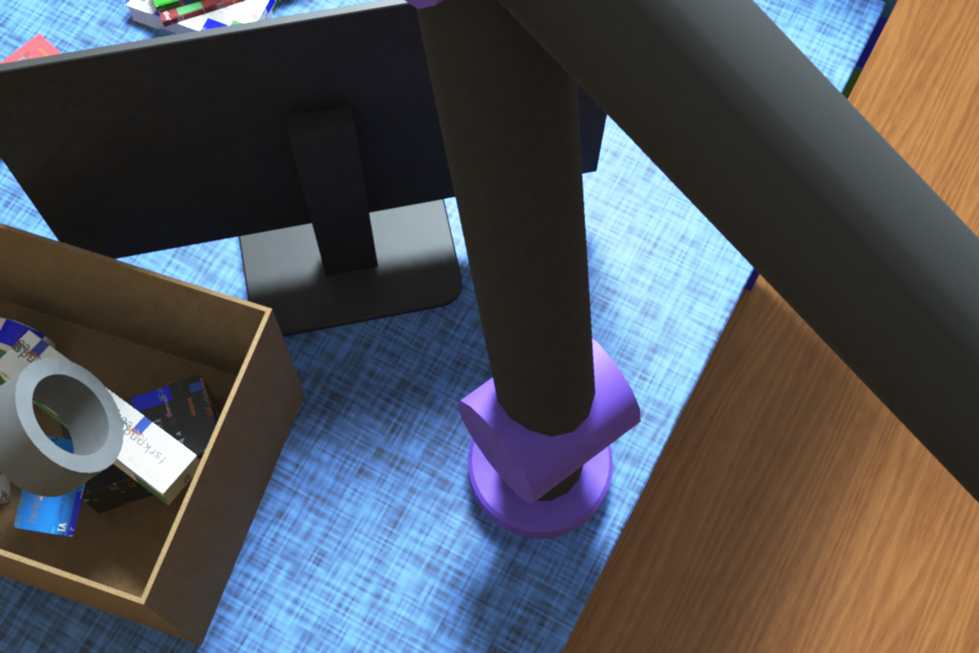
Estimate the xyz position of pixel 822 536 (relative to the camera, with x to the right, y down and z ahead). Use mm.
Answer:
(541, 341, 2034)

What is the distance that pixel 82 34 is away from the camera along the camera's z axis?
4.651ft

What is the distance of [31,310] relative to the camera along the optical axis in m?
1.286

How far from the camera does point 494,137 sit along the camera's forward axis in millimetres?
688

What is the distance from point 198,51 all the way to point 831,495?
4.730ft

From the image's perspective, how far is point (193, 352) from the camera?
1238 mm

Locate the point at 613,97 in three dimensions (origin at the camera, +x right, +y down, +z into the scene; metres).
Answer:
(0.055, -0.102, 0.556)

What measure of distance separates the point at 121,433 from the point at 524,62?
1.983 ft

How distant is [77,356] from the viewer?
1267 millimetres

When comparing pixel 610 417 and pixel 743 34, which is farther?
pixel 610 417

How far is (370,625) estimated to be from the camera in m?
1.173

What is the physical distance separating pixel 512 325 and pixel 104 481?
1.602ft

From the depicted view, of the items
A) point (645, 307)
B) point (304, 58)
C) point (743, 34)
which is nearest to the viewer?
point (743, 34)

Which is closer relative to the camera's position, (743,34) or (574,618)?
(743,34)

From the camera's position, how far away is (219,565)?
3.734 feet

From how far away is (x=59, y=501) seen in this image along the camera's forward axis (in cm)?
114.1

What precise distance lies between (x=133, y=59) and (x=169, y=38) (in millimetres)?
33

